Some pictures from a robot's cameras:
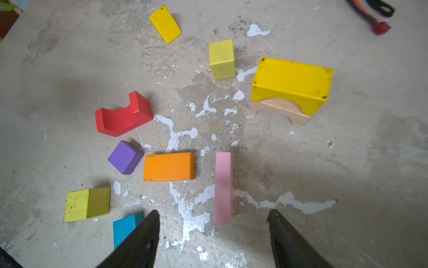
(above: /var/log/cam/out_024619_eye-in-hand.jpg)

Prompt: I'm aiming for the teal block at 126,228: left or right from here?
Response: Left!

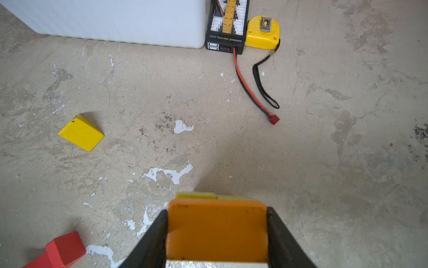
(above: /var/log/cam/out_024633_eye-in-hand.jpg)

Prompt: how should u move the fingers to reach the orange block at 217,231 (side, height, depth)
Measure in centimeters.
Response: Move 0.3 centimetres to the right, 0.1 centimetres down and 0.7 centimetres back.

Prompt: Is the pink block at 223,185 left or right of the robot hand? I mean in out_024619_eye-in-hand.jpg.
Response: Going by the photo, right.

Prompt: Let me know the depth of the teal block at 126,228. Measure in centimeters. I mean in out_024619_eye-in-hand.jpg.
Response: 16.4 centimetres from the camera.

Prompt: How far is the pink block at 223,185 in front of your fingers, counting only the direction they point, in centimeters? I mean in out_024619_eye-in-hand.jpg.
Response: 4.4 centimetres ahead.

